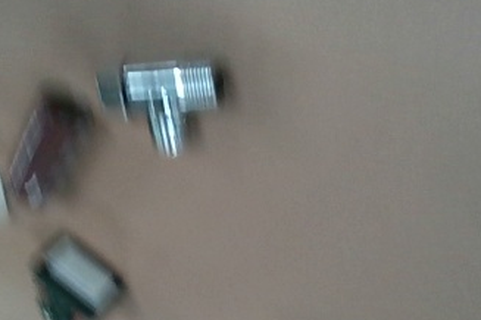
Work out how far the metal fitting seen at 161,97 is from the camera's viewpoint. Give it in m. About 0.263 m.
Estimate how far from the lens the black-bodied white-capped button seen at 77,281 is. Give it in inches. 13.0 in, roughly.
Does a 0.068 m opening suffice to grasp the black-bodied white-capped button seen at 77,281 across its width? yes
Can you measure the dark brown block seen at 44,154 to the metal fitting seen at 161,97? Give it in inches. Roughly 2.9 in in a straight line.
